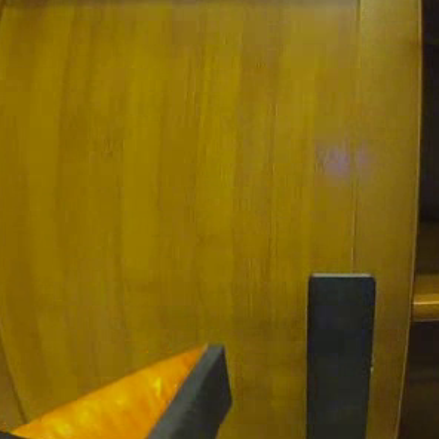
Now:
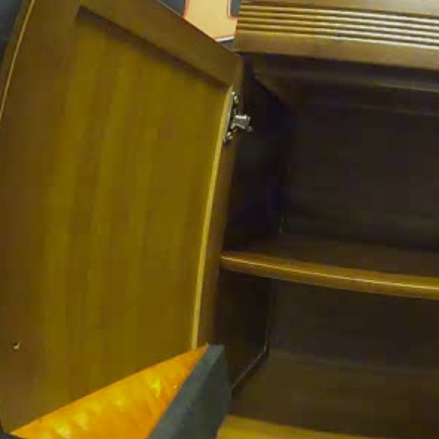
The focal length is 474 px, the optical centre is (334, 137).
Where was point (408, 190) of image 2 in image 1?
hidden
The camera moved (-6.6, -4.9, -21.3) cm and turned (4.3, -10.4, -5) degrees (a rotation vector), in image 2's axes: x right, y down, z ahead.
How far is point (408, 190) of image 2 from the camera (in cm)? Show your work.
Match in image 1: hidden, so can't triangulate
Depth ~ 80.9 cm
